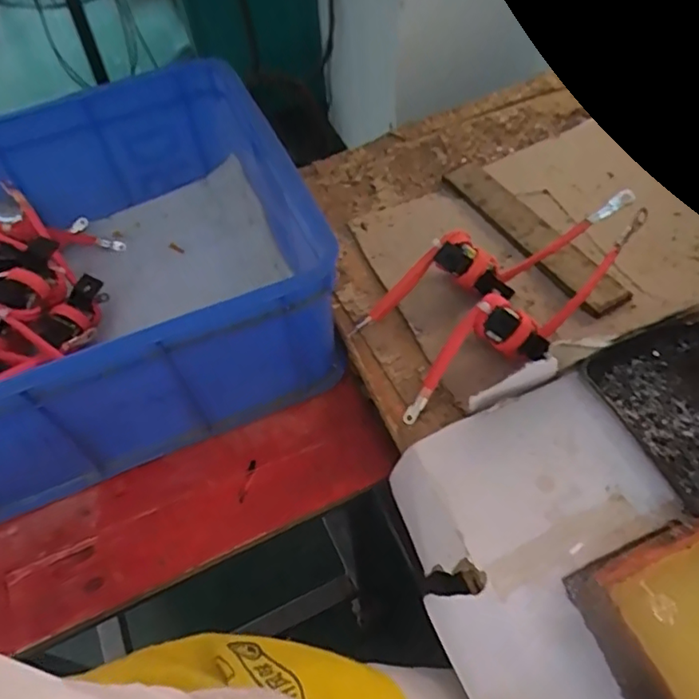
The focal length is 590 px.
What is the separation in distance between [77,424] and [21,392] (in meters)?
0.088

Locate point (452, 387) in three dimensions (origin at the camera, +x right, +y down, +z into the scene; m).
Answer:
(0.110, 0.041, 0.637)

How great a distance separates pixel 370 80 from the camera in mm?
1661

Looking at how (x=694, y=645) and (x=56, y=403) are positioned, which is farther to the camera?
(x=56, y=403)

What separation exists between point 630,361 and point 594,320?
0.246 ft

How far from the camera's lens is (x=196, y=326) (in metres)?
0.529

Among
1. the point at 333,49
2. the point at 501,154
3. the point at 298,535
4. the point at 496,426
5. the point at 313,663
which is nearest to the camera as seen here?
the point at 313,663

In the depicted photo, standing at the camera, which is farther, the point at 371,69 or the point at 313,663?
the point at 371,69

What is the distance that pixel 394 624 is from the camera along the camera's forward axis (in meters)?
1.120

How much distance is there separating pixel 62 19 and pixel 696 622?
1.712m

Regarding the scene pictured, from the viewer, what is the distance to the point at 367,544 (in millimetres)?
1118

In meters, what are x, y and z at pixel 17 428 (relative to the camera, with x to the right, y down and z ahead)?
(-0.304, 0.073, 0.544)

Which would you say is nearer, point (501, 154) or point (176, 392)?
point (176, 392)

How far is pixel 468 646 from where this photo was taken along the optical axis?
481 millimetres

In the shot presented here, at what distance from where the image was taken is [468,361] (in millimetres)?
637

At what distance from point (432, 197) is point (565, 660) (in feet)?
1.866

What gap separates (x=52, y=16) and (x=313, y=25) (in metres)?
0.836

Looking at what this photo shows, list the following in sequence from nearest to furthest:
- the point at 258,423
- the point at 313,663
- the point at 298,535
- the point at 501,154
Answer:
1. the point at 313,663
2. the point at 258,423
3. the point at 501,154
4. the point at 298,535

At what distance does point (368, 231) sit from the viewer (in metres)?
0.779

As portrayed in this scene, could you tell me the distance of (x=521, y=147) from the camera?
86.8cm

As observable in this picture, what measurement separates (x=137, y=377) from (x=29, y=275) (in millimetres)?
229

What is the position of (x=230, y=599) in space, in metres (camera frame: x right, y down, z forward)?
(-0.190, 0.398, 0.944)

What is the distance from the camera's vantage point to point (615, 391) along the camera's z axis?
23.42 inches
